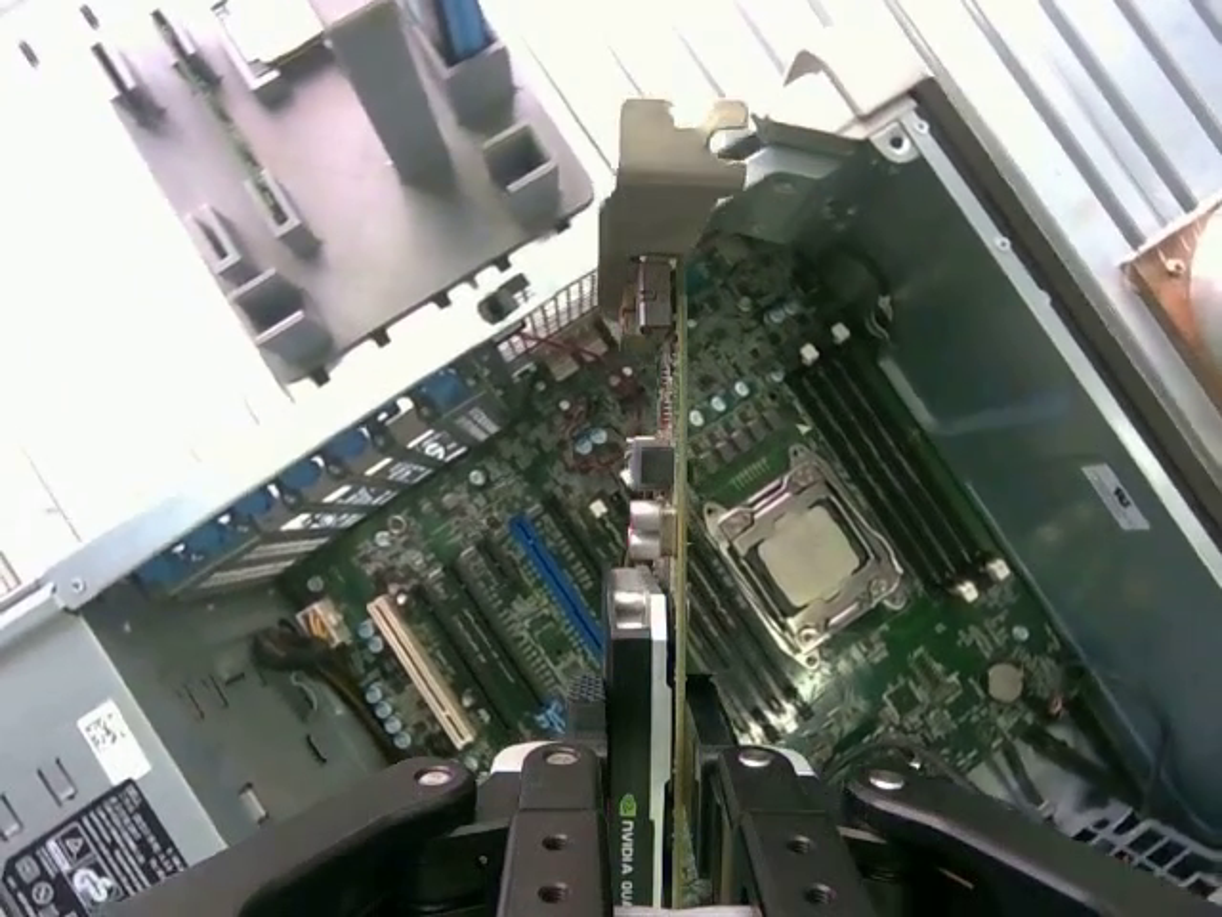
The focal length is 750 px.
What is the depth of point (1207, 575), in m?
0.255
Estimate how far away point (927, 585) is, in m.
0.396
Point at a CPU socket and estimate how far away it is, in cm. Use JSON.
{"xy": [808, 554], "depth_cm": 38.9}
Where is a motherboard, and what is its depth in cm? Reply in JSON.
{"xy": [860, 610], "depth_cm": 39.1}
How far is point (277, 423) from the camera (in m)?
0.245
